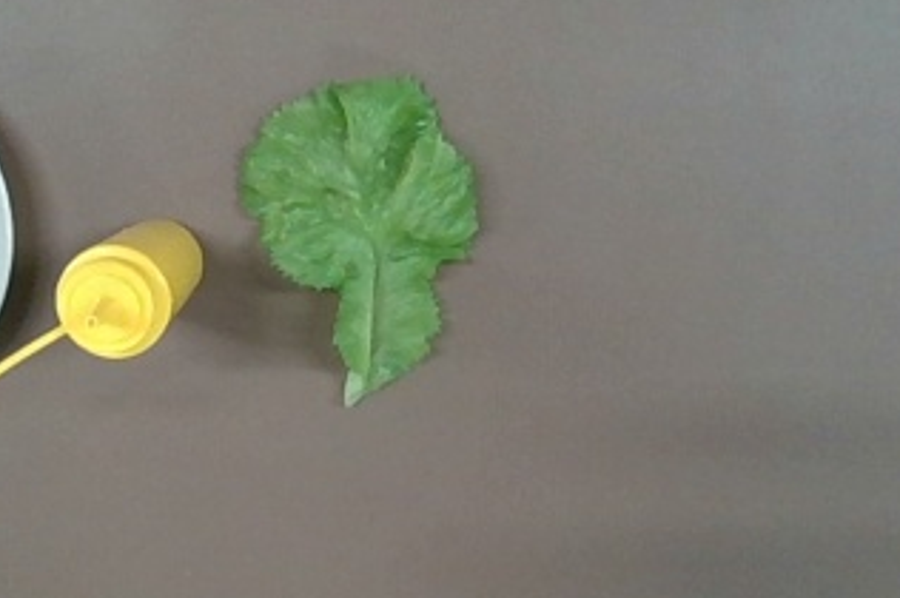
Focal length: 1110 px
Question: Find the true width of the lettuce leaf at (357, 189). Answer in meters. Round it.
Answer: 0.11

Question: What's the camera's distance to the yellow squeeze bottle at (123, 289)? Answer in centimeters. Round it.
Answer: 44

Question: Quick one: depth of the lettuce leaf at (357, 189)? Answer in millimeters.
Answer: 566

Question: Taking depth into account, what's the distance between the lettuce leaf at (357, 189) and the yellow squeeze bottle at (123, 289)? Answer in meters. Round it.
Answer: 0.17

